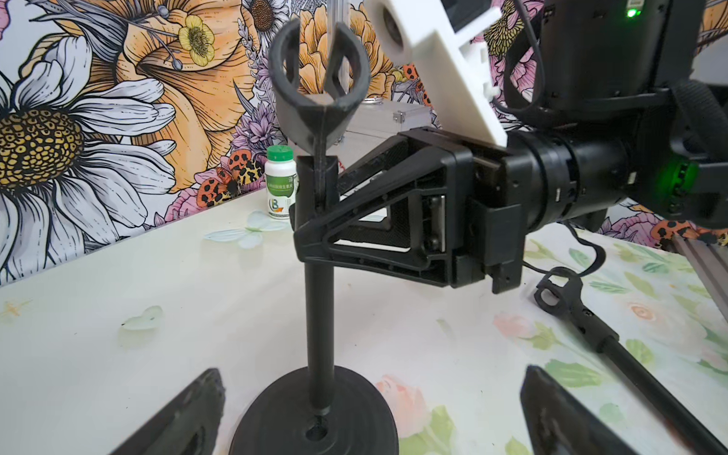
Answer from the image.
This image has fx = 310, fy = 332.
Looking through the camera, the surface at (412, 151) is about 17.5 cm away.
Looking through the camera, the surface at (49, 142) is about 38.5 cm away.
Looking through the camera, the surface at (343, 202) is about 14.7 cm away.
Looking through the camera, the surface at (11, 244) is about 38.7 cm away.
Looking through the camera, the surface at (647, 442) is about 23.1 cm away.
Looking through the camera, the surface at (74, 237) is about 43.5 cm away.
